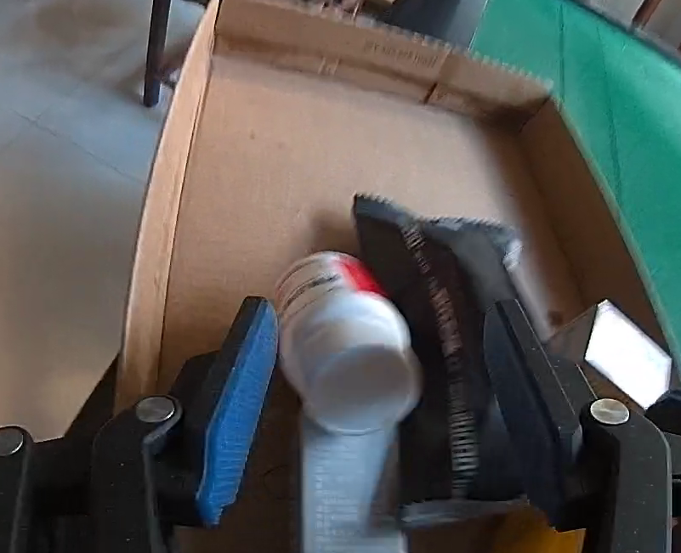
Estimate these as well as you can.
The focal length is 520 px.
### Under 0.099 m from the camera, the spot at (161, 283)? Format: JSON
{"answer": false}

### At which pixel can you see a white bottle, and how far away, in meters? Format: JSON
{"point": [347, 343], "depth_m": 0.12}

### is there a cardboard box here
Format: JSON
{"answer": true}

